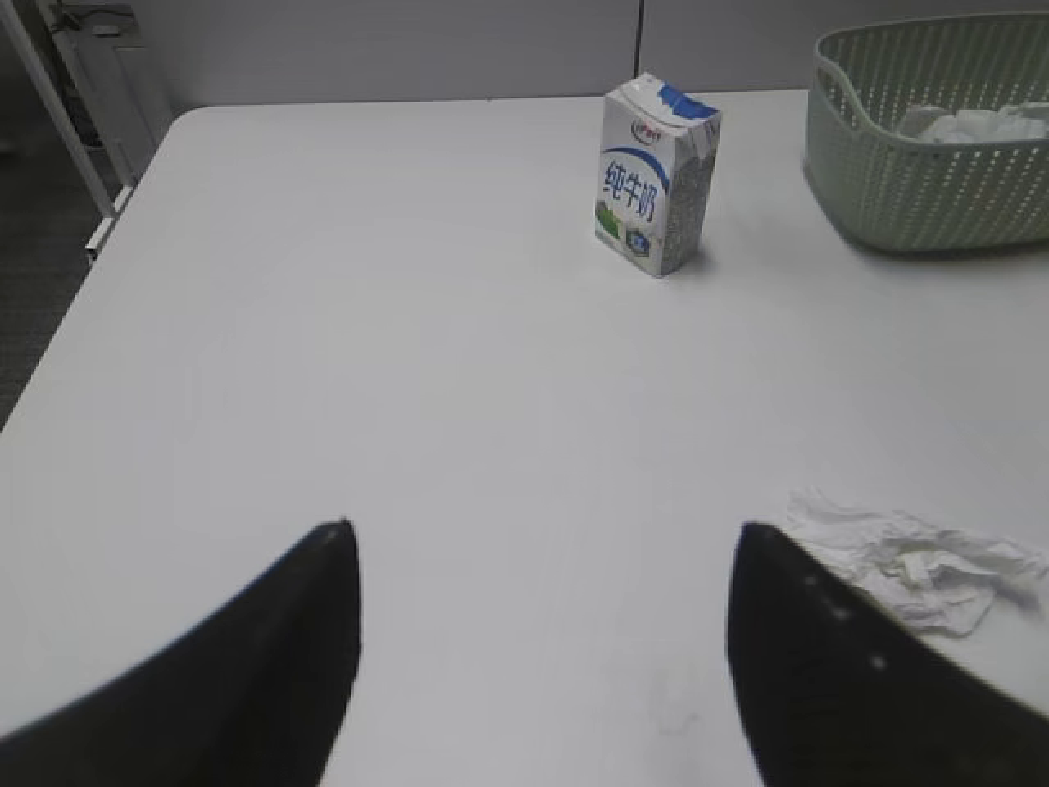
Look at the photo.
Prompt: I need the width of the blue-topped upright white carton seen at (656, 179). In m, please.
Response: 0.069 m

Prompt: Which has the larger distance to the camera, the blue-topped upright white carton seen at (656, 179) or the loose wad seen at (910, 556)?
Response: the blue-topped upright white carton

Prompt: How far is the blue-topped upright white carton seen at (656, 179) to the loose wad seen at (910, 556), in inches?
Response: 9.6 in

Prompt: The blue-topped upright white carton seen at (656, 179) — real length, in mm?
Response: 114 mm

